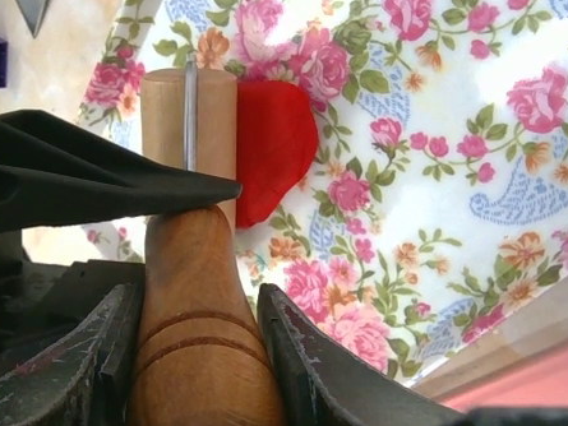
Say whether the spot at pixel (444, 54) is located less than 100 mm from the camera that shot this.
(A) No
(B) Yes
A
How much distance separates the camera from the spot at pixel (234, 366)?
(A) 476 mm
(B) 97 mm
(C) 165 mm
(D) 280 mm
B
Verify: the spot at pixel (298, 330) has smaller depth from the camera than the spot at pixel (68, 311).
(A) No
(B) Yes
B
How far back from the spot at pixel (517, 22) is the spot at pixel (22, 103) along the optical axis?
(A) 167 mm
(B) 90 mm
A
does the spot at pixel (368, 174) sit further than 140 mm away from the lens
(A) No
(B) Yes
B
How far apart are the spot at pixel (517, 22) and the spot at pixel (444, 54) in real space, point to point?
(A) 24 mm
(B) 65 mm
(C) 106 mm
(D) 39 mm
A
